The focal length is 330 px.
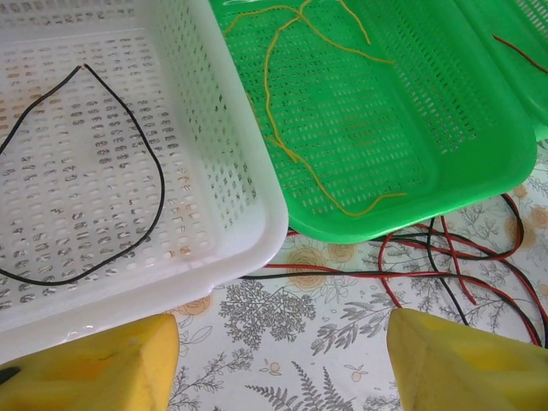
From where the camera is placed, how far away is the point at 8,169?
293mm

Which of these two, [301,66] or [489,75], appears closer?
[489,75]

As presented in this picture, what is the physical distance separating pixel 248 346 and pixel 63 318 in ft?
0.501

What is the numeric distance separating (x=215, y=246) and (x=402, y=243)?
0.625ft

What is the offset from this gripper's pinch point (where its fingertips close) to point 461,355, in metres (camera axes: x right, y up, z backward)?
(0.038, 0.002, 0.023)

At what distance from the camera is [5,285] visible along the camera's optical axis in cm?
26.0

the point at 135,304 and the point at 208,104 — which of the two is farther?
the point at 208,104

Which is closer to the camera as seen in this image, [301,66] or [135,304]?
[135,304]

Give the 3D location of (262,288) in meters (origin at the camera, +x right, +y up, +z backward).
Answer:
(-0.013, -0.075, -0.303)

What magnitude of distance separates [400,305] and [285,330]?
0.116 meters

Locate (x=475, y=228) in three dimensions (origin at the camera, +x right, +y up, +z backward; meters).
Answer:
(0.222, -0.025, -0.370)

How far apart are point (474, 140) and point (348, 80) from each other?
15.8cm

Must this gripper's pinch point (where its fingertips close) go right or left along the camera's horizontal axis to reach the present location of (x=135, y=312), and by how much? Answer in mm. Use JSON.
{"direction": "left", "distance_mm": 79}

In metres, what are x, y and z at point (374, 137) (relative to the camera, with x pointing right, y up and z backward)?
(0.112, 0.079, -0.383)

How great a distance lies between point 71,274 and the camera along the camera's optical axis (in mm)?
277

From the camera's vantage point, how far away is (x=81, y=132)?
318mm

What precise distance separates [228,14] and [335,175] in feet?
0.785

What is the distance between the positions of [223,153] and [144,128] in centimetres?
11.0

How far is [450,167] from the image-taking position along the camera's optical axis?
367 millimetres

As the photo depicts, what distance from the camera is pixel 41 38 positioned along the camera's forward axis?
343mm

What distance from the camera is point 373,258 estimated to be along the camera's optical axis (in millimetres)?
334

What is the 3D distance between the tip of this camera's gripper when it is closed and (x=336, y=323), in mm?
229

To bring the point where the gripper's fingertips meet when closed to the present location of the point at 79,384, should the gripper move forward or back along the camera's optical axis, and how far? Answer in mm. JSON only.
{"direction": "back", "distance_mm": 34}

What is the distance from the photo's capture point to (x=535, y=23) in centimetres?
49.9

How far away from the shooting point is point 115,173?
31.0 centimetres

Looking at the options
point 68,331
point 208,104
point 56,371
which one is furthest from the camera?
point 208,104

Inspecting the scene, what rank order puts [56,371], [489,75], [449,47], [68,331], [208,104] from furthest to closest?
[449,47], [489,75], [208,104], [68,331], [56,371]
